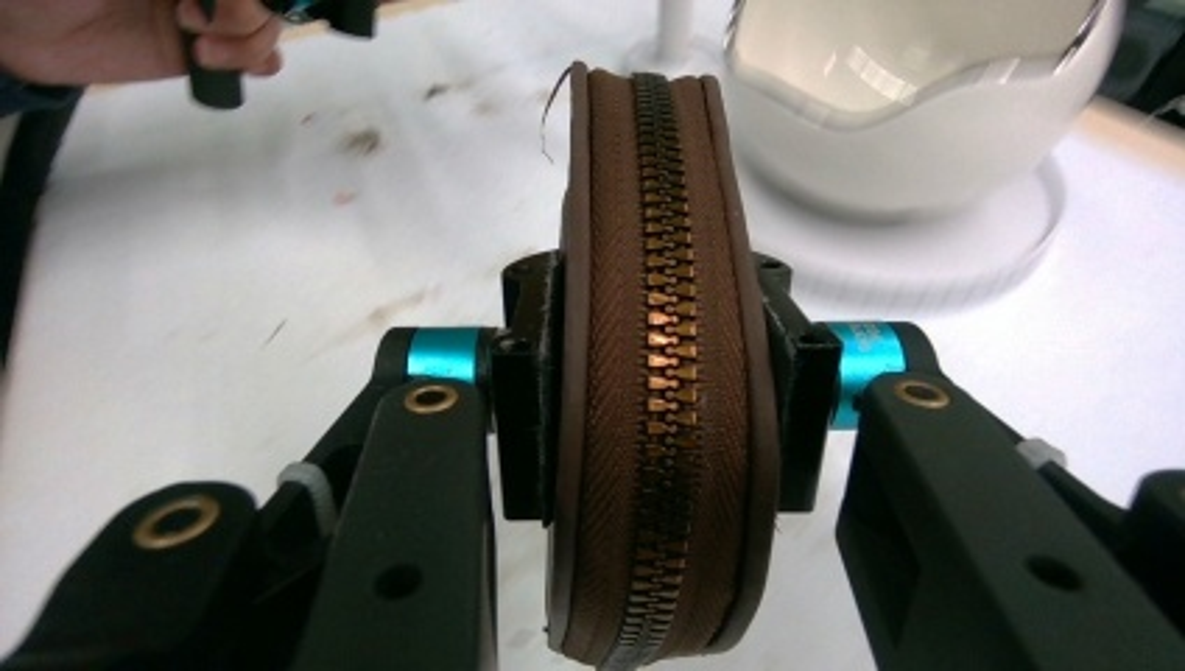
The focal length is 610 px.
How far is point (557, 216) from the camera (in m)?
0.29
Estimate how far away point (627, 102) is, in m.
0.10
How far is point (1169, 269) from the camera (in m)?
0.25
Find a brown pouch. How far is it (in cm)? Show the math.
Pixel: (669, 420)
Edges: (563, 365), (769, 373)
Apparent size = √((769 - 563)² + (373 - 365)²) = 206 px
True size ≈ 2.8 cm
Depth = focal length × true size / apparent size = 610 × 2.8 / 206 = 8.3 cm
